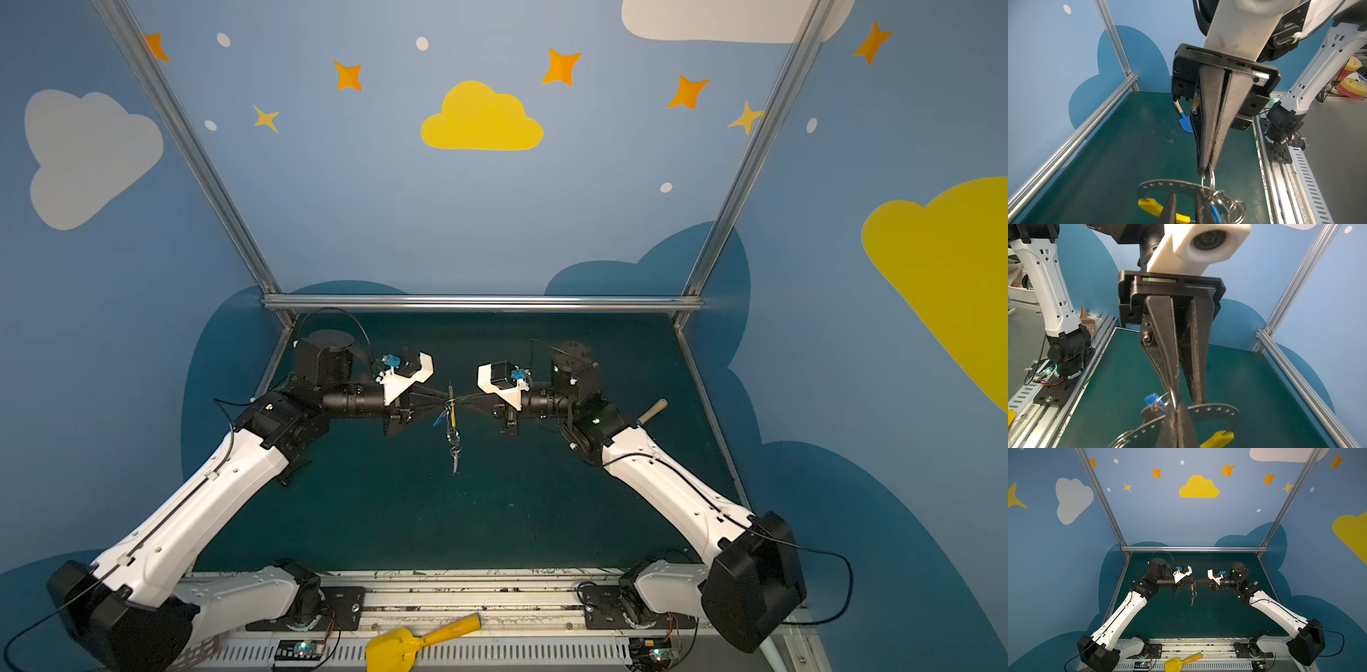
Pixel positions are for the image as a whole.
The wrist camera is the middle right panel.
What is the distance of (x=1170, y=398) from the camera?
11.3 cm

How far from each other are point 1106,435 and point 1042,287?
0.34 metres

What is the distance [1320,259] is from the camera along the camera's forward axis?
61.9cm

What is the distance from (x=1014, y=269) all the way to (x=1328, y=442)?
54.65 inches

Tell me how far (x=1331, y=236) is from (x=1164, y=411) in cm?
79.1

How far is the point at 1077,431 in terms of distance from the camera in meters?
0.36

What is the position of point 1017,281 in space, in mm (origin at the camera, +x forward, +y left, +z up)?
(675, 819, 244)

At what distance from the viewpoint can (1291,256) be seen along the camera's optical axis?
652mm

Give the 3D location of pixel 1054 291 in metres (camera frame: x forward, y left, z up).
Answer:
(0.314, 0.290, 0.091)

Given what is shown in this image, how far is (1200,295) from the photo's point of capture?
14.9cm

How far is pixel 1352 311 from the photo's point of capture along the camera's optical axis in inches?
20.63

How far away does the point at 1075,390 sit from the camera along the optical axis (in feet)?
1.38

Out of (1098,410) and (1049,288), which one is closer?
(1049,288)

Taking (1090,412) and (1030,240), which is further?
(1090,412)

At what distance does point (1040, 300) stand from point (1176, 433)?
16.15 inches

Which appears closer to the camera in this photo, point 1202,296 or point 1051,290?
point 1202,296

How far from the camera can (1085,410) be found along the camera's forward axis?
39.7cm
